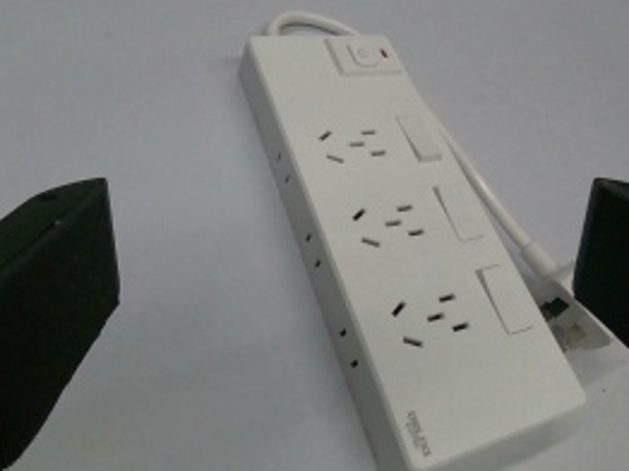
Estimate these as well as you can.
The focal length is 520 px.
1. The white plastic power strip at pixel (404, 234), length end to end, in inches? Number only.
8.3
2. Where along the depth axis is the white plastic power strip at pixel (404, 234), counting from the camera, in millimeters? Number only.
226
